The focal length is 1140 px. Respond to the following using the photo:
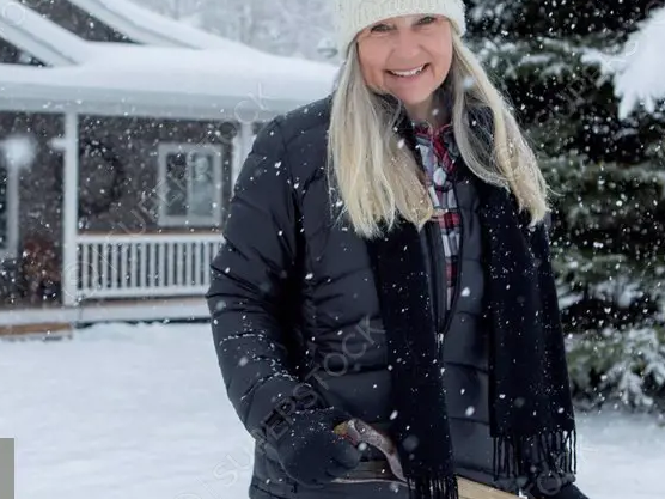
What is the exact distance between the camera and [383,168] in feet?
7.06

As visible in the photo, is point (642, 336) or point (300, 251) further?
point (642, 336)

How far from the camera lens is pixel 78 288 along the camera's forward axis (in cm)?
1357

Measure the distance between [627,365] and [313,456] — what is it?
520 cm

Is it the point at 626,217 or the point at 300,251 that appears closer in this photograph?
the point at 300,251

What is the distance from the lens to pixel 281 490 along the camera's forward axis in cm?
219

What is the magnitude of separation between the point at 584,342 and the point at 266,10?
1070 inches

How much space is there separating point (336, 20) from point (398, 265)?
1.83ft

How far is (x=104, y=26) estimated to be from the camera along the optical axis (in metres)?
15.9

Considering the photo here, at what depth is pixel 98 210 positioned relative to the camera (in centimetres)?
1614

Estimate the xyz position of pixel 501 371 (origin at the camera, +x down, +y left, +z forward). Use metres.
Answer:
(0.24, -0.33, 2.28)

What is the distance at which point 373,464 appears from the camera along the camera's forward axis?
2176 mm

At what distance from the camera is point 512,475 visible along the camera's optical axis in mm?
2366

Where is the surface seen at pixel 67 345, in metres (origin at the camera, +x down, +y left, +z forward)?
(1.02, 2.82, 12.07)

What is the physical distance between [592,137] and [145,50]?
9.16 m

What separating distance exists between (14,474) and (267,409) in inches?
183

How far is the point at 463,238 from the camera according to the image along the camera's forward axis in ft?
7.48

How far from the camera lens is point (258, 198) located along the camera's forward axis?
215 cm

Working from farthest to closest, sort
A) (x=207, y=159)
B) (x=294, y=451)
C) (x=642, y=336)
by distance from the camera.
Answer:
1. (x=207, y=159)
2. (x=642, y=336)
3. (x=294, y=451)

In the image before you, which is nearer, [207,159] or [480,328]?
[480,328]

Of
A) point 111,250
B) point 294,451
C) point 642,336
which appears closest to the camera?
point 294,451

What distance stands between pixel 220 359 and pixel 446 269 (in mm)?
477

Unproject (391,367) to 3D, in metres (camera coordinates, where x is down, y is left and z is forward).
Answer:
(0.22, -0.11, 2.16)
